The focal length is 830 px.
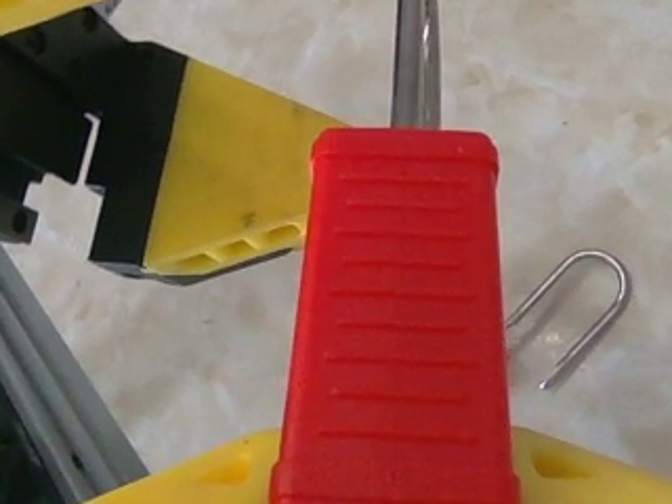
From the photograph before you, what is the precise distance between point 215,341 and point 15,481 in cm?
15.2

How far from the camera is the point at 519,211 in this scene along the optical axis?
0.36 m

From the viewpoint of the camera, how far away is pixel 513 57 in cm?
39.5

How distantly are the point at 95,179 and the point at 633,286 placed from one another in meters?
0.21

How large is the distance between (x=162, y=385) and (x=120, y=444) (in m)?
0.04

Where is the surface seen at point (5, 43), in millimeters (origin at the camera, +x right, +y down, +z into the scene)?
(-74, -47, 183)

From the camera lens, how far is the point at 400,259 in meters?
0.08

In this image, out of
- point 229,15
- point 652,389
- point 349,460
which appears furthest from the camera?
point 229,15

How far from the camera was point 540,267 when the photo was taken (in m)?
0.35

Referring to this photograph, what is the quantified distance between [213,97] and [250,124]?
0.01 m

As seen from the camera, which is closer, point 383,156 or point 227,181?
point 383,156

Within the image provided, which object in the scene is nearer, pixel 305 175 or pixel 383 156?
pixel 383 156

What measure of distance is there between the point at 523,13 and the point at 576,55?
0.141 feet

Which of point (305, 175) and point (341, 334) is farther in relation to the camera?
point (305, 175)

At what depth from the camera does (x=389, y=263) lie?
0.08 m

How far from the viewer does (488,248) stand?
81mm

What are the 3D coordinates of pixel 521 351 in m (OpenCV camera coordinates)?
(0.076, 0.040, 0.339)

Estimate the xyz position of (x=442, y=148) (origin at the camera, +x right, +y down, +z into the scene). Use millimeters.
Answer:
(11, -11, 88)

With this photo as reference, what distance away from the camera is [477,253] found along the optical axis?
8.1cm

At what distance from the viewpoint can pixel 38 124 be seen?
20.0 centimetres

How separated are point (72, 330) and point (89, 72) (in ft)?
1.14

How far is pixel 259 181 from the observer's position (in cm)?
20.4

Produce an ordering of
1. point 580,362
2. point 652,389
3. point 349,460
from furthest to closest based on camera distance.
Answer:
point 580,362, point 652,389, point 349,460
